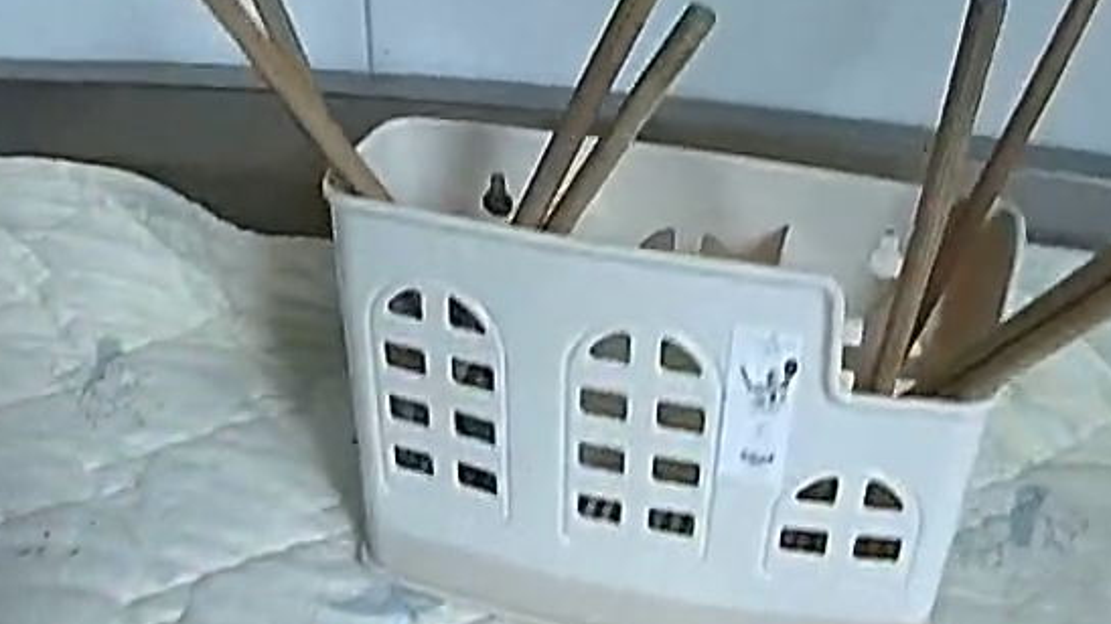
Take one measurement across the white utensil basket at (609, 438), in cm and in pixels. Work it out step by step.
Physical span: about 18.7 cm
Opposite edges: (347, 350), (978, 445)
Span in the image = sqrt((978 - 347)^2 + (445 - 350)^2) = 638 px
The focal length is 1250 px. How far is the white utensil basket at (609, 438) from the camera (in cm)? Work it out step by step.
Depth = focal length * physical span / span in the image = 1250 * 18.7 / 638 = 36.6 cm
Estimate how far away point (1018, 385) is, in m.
0.473
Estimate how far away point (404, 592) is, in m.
0.415
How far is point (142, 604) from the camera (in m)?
0.404
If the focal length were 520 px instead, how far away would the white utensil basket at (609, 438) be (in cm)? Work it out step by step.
Depth = focal length * physical span / span in the image = 520 * 18.7 / 638 = 15.2 cm
